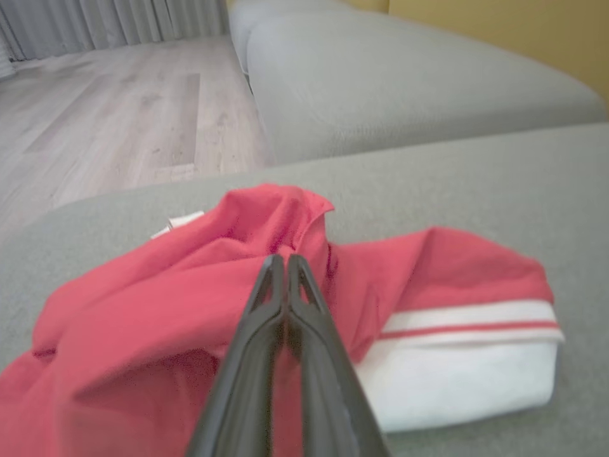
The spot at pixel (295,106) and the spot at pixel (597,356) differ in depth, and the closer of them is the spot at pixel (597,356).
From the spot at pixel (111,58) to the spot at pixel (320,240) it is 3211 mm.
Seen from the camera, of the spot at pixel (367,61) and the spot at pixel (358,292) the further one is the spot at pixel (367,61).
